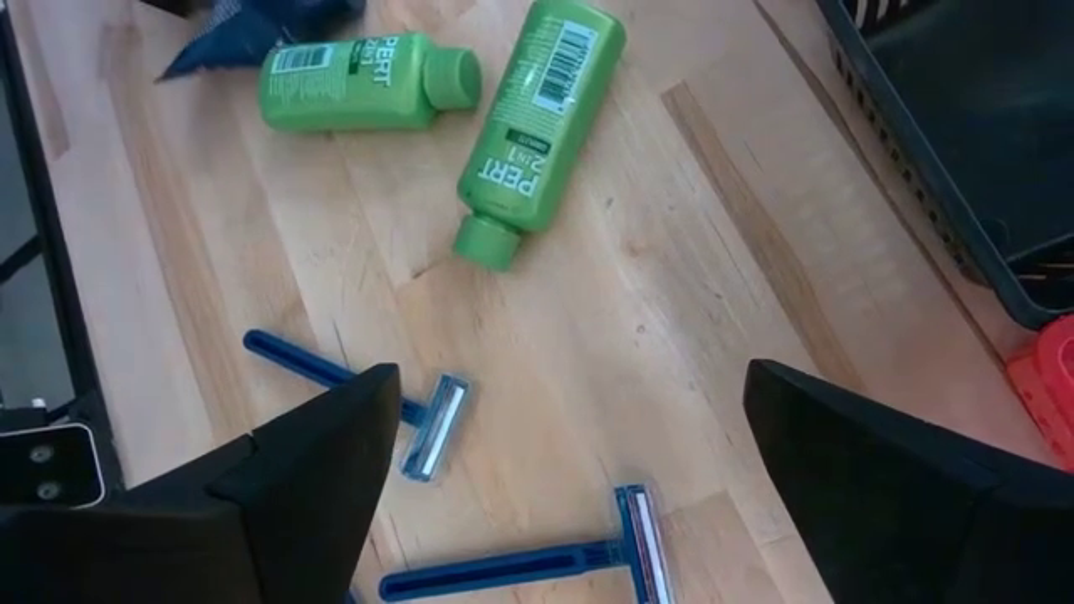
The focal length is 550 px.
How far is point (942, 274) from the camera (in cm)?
16.7
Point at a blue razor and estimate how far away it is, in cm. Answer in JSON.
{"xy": [433, 418], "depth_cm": 20.6}
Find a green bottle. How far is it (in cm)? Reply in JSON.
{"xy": [375, 83], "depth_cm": 21.5}
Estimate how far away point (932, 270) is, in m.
0.168
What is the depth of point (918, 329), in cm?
16.8
